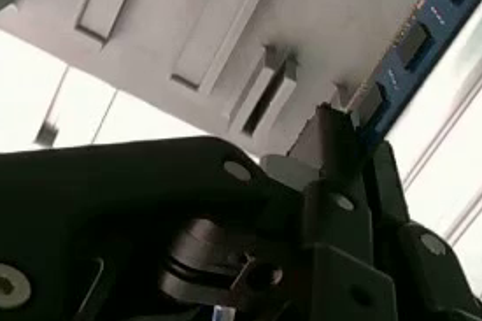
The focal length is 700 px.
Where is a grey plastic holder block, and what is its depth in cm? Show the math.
Pixel: (221, 21)
Edges: (198, 17), (238, 38)
Size in pixels = √((238 − 198)² + (38 − 17)²) = 45 px
Real size ≈ 1.9 cm
Distance = focal length × real size / size in pixels = 700 × 1.9 / 45 = 29.6 cm
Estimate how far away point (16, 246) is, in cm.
8.1
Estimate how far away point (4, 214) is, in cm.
8.4
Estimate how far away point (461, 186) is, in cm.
33.8
